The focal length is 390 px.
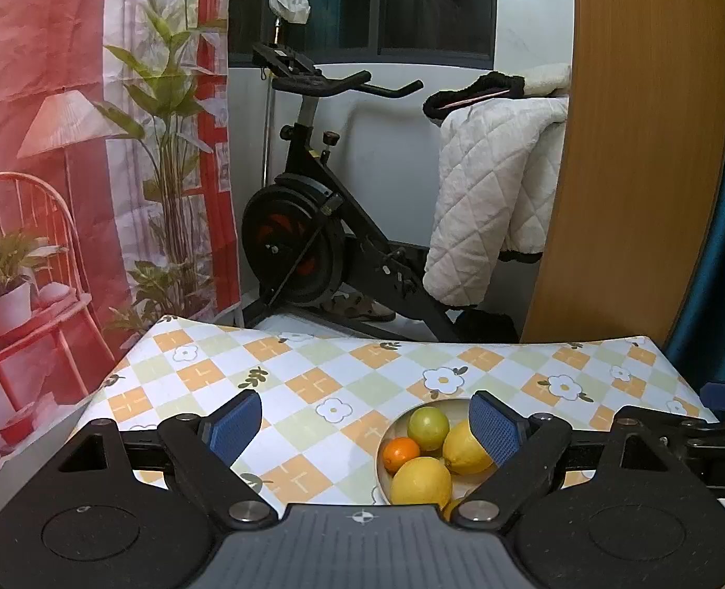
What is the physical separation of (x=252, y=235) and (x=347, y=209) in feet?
1.473

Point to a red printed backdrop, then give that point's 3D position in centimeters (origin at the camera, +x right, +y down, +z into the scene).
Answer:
(60, 160), at (-64.7, -29.2, 61.2)

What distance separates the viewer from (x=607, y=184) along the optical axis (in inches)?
22.56

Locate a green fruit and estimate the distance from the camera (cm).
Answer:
(428, 427), 38.6 cm

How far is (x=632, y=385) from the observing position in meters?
0.493

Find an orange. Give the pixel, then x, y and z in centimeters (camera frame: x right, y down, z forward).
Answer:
[402,455], at (3.9, 16.0, 36.3)

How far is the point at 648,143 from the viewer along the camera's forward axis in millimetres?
500

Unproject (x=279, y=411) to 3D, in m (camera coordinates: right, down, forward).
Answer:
(-0.102, 0.143, 0.456)

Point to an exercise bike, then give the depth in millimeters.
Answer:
[321, 244], 1331 millimeters

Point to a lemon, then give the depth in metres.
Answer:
[421,481], 0.317 metres

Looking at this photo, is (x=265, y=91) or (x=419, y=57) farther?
(x=265, y=91)

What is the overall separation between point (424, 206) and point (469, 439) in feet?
3.866

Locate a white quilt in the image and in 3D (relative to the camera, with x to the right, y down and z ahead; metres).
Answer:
(488,197), at (0.277, -0.216, 0.812)

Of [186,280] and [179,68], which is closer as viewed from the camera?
[179,68]

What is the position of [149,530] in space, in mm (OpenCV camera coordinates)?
(-34, 38, 47)

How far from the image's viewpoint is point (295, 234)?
4.438ft

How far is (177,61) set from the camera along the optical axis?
0.784 meters

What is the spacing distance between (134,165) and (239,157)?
0.733 meters

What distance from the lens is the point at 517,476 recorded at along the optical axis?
70 millimetres

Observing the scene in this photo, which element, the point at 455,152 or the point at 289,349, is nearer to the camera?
the point at 289,349

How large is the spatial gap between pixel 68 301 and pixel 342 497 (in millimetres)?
788

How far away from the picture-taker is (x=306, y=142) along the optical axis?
1.222 meters

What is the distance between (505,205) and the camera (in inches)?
31.84
